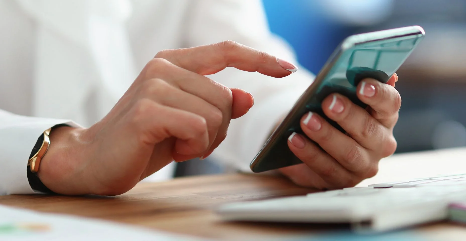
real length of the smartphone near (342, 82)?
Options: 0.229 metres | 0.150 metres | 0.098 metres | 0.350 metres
0.150 metres
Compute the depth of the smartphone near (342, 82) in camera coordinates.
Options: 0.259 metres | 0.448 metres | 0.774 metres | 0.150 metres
0.448 metres
